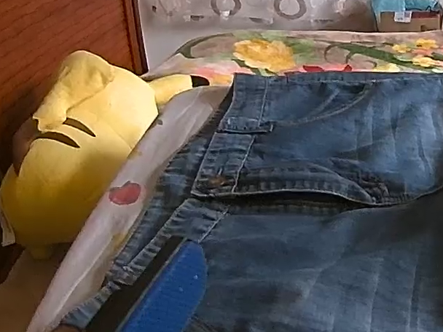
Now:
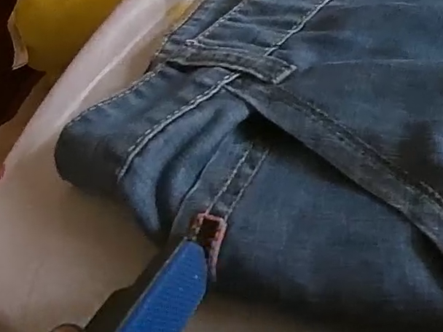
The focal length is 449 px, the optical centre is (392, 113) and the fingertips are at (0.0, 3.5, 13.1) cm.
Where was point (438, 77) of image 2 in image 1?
[257, 292]
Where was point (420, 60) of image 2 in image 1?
[252, 279]
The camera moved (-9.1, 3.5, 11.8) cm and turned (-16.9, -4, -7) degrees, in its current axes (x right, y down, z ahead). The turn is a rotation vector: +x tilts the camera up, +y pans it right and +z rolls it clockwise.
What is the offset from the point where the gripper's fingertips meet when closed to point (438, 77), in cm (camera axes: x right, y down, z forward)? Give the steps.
In image 1: (257, 292)
Lens distortion: too large to triangulate
Estimated depth ≈ 16.7 cm
Right of the camera = (x − centre x) × depth / focal length = (438 − 392) × 16.7 / 449 = 1.7 cm
Down from the camera = (y − centre y) × depth / focal length = (77 − 113) × 16.7 / 449 = -1.3 cm
Offset = (right, down, depth) − fingertips = (1.7, -1.3, 16.7) − (0.0, 3.5, 13.1) = (1.7, -4.8, 3.6) cm
Is that point where the fingertips would close? no
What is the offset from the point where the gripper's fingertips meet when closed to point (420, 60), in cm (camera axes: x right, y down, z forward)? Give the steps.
In image 1: (252, 279)
Lens distortion: too large to triangulate
Estimated depth ≈ 17.3 cm
Right of the camera = (x − centre x) × depth / focal length = (420 − 392) × 17.3 / 449 = 1.1 cm
Down from the camera = (y − centre y) × depth / focal length = (60 − 113) × 17.3 / 449 = -2.0 cm
Offset = (right, down, depth) − fingertips = (1.1, -2.0, 17.3) − (0.0, 3.5, 13.1) = (1.1, -5.5, 4.2) cm
Is that point where the fingertips would close? no
